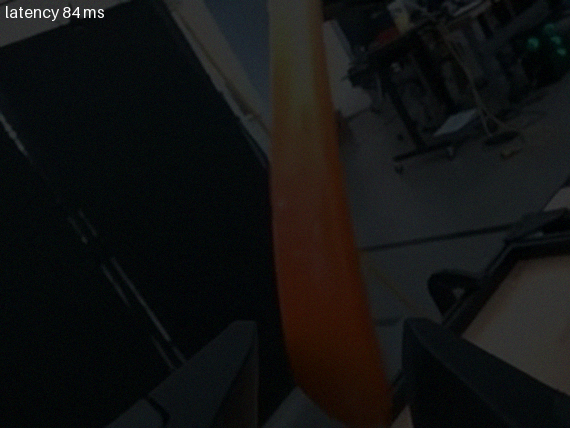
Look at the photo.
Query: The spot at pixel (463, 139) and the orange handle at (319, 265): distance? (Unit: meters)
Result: 4.80 meters
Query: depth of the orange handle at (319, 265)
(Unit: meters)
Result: 0.09 meters
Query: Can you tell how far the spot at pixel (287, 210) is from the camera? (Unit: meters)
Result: 0.09 meters
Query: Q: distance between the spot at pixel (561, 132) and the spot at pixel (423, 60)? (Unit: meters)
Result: 1.34 meters
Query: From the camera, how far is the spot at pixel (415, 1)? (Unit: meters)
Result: 4.58 meters
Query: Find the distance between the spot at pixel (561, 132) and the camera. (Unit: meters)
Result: 3.74 meters
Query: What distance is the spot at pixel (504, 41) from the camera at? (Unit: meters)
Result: 4.79 meters
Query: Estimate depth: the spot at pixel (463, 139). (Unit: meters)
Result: 4.66 meters
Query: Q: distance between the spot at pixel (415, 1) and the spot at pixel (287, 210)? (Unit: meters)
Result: 4.87 meters
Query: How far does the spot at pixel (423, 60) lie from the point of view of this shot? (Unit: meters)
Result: 4.71 meters
